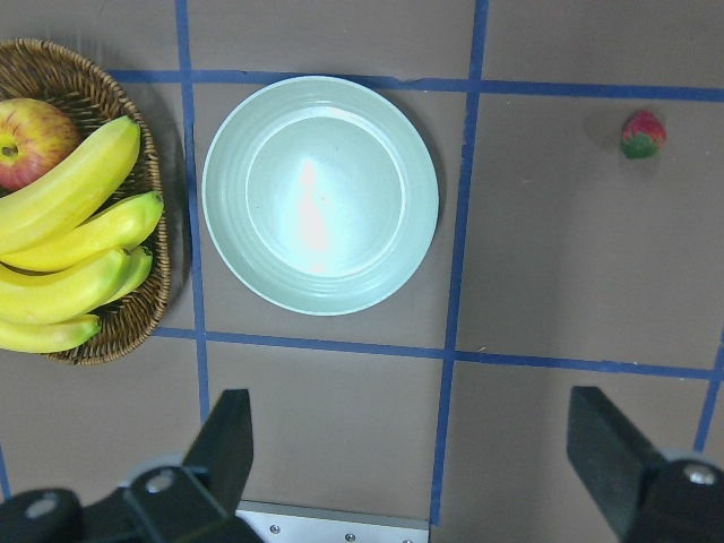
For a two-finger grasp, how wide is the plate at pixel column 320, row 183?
~0.19m

